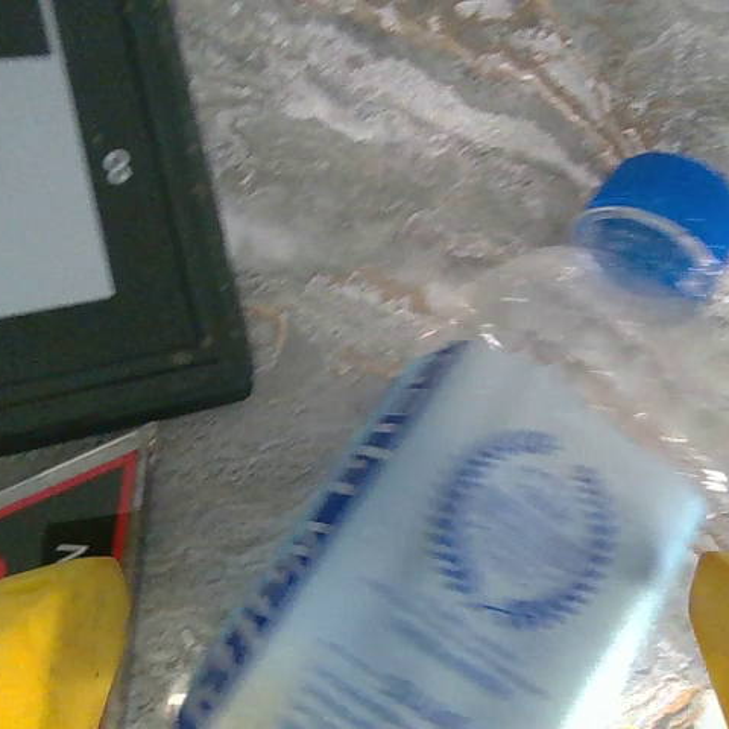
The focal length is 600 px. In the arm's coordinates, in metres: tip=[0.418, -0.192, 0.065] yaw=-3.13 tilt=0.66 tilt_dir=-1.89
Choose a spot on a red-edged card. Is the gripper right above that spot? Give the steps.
Red-edged card: pixel (11, 517)
Going straight down, the gripper lands at: (406, 589)
Offset right in the picture ≈ -0.070 m
Offset up in the picture ≈ 0.009 m
Picture right, in the arm's axes = (cos(yaw), sin(yaw)) = (cos(-3.13), sin(-3.13)) = (-1.000, -0.012)
Picture up, in the arm's axes = (-sin(yaw), cos(yaw)) = (0.012, -1.000)
Move = offset right · picture right + offset up · picture up = -0.070 · (-1.000, -0.012) + 0.009 · (0.012, -1.000) = (0.070, -0.008) m
Goal = tip + move = (0.418, -0.192) + (0.070, -0.008) = (0.488, -0.200) m
Distance to move = √(0.070² + (-0.008)²) = 0.070 m
Lined up (within 0.02 m)? 0.070 ≥ 0.02, so no
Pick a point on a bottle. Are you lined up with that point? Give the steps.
Bottle: pixel (605, 337)
Going straight down, the gripper lands at: (406, 589)
Offset right in the picture ≈ 0.067 m
Offset up in the picture ≈ 0.053 m
Picture right, in the arm's axes = (cos(yaw), sin(yaw)) = (cos(-3.13), sin(-3.13)) = (-1.000, -0.012)
Picture up, in the arm's axes = (-sin(yaw), cos(yaw)) = (0.012, -1.000)
Move = offset right · picture right + offset up · picture up = 0.067 · (-1.000, -0.012) + 0.053 · (0.012, -1.000) = (-0.066, -0.054) m
Goal = tip + move = (0.418, -0.192) + (-0.066, -0.054) = (0.352, -0.246) m
Distance to move = √((-0.066)² + (-0.054)²) = 0.085 m
Lined up (within 0.02 m)? 0.085 ≥ 0.02, so no
